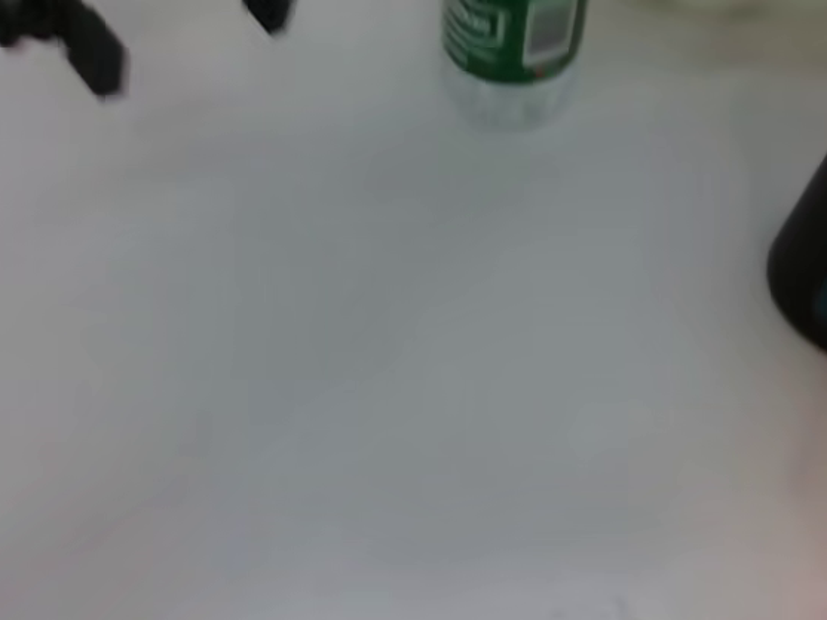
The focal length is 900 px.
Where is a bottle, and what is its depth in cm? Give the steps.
Position in the image: (508, 48)
Edges: (444, 64), (573, 64)
Size in the image = 573 - 444 = 129 px
Physical size: about 5.6 cm
Distance from the camera = focal length * physical size / size in the image = 900 * 5.6 / 129 = 39.1 cm
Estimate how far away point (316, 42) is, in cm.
43.2
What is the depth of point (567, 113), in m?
0.414
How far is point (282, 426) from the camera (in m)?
0.339
